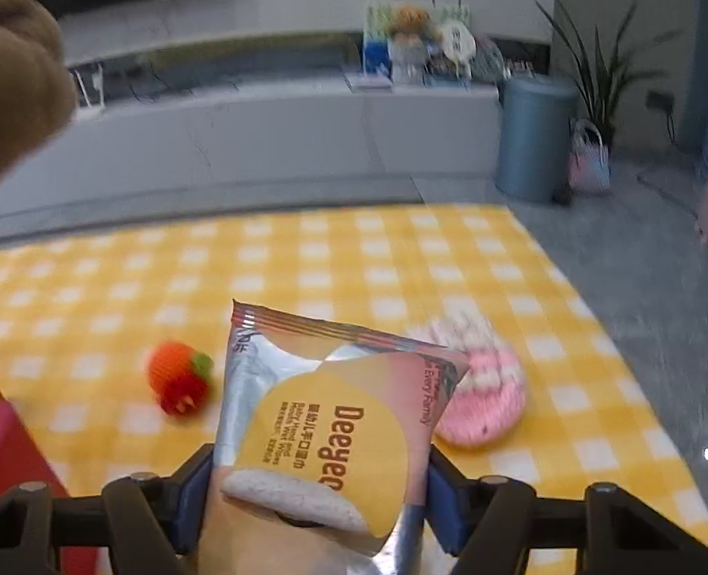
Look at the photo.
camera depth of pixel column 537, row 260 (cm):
50.0
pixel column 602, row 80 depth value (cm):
164.1
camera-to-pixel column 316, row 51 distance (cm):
172.8
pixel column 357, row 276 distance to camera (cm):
47.0
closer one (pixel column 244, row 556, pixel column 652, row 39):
pixel column 244, row 556
